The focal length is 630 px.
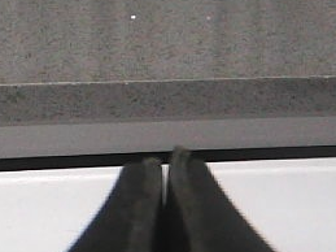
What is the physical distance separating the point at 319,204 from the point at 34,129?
0.900ft

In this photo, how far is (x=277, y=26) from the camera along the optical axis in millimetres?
698

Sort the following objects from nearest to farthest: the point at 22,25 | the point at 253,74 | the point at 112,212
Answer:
the point at 112,212 → the point at 253,74 → the point at 22,25

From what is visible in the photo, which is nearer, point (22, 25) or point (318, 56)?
point (318, 56)

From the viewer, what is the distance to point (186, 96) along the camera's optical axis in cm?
59.8

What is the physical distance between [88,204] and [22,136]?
3.69 inches

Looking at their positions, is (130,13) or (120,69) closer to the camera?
(120,69)

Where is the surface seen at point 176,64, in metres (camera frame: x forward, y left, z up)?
(0.615, -0.009, 0.060)

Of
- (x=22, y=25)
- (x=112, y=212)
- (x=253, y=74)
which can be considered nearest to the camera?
(x=112, y=212)

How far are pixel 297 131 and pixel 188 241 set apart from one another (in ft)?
1.839

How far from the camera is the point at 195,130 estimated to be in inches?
24.61

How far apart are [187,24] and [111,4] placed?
0.107 m

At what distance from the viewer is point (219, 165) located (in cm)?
64.2

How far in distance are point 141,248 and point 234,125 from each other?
540mm

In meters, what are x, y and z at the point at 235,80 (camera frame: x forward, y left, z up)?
(0.591, -0.063, 0.043)

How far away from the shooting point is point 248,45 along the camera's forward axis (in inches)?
25.68

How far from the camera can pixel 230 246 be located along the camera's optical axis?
88mm

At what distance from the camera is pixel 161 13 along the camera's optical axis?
0.727m

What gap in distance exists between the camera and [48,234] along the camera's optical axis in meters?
0.555

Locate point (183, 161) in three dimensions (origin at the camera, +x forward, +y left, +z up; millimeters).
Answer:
(120, -3, -7)

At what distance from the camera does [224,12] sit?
0.734 m

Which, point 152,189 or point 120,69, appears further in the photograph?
point 120,69

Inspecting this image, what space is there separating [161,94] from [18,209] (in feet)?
0.540
